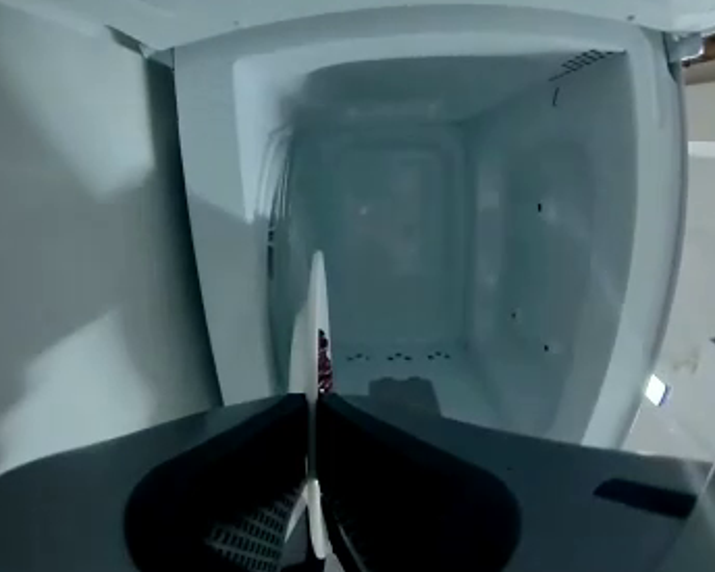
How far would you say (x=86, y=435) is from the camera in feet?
0.244

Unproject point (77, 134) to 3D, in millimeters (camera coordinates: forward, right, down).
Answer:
(69, -88, -46)

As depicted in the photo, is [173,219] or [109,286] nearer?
[109,286]

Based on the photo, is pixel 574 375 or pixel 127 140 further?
pixel 574 375

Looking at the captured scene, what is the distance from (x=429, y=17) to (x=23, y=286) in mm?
152

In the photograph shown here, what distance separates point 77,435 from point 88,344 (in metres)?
0.029

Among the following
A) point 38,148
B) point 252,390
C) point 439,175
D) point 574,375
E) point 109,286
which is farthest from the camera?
point 439,175

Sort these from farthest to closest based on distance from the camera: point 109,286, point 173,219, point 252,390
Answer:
point 252,390
point 173,219
point 109,286

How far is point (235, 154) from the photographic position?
0.116 metres

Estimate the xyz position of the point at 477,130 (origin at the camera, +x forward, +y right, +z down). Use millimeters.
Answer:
(300, 130, -159)

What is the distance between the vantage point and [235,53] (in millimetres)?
92

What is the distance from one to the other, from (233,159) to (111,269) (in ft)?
0.214

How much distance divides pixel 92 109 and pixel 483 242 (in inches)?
14.05

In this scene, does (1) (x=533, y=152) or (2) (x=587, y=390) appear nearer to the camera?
(2) (x=587, y=390)

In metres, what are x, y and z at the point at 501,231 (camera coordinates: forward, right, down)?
(0.310, 0.148, -0.052)

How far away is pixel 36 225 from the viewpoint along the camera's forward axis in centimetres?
5.8

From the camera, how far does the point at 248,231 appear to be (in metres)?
0.131

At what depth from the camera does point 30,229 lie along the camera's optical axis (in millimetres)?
56

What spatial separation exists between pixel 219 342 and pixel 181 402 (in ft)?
0.110

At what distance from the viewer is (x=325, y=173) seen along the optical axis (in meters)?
0.353

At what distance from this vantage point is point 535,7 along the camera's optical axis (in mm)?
81

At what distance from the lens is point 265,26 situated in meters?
0.084

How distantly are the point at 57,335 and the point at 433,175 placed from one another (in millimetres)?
377
